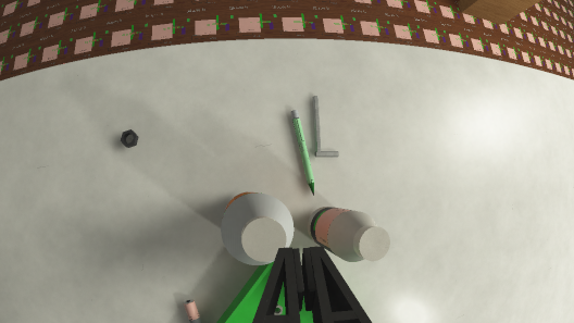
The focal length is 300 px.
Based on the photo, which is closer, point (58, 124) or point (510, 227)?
point (58, 124)

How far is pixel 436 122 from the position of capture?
16.33 inches

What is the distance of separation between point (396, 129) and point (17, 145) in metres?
0.541

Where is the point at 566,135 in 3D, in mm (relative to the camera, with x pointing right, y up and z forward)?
(691, 70, 503)

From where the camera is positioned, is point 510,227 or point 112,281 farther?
point 510,227

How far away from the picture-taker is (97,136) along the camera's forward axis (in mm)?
324

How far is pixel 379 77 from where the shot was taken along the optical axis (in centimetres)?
40.2

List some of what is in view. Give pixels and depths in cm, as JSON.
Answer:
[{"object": "nut", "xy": [125, 136], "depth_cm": 32.6}, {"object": "battery", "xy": [195, 319], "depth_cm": 31.3}, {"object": "pen", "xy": [303, 149], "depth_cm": 36.2}, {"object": "hex key", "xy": [319, 133], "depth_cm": 37.0}, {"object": "bottle", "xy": [258, 230], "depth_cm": 19.2}]

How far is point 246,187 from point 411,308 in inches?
11.92

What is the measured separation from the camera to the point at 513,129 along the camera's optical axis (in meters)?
0.454

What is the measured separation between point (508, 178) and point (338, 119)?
351mm

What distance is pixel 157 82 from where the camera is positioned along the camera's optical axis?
0.344 metres

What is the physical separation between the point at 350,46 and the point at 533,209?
48.2 centimetres

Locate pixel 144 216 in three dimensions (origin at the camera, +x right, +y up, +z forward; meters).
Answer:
(-0.173, -0.067, 0.327)

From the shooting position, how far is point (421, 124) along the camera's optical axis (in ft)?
1.340

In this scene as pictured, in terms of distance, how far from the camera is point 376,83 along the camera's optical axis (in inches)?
15.76

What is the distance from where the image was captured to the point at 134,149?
1.089ft
